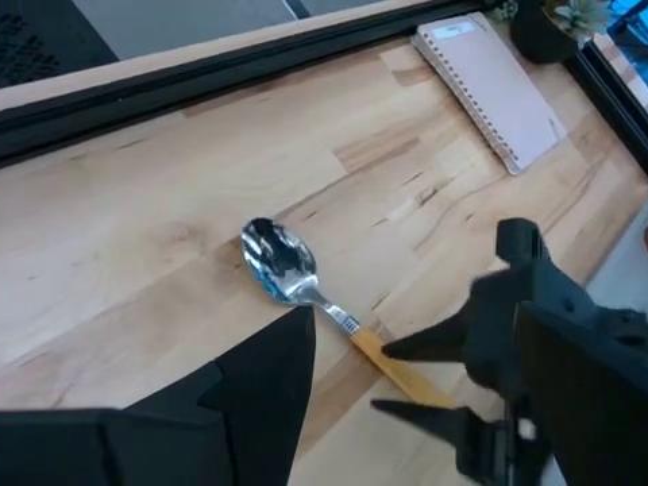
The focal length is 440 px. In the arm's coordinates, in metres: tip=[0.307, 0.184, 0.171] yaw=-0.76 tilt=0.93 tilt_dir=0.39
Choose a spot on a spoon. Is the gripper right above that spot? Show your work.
Spoon: pixel (297, 276)
Spot straight below the gripper: (242, 406)
Offset right in the image ≈ 0.023 m
Offset up in the image ≈ 0.084 m
Image right, in the arm's axes = (cos(yaw), sin(yaw)) = (cos(-0.76), sin(-0.76)) = (0.725, -0.689)
Image up, in the arm's axes = (-sin(yaw), cos(yaw)) = (0.689, 0.725)
Move = offset right × image right + offset up × image up = 0.023 × (0.725, -0.689) + 0.084 × (0.689, 0.725) = (0.075, 0.045) m
Goal = tip + move = (0.307, 0.184) + (0.075, 0.045) = (0.382, 0.229) m
Length of the move = √(0.075² + 0.045²) = 0.087 m
Lined up (within 0.02 m)? 0.087 ≥ 0.02, so no
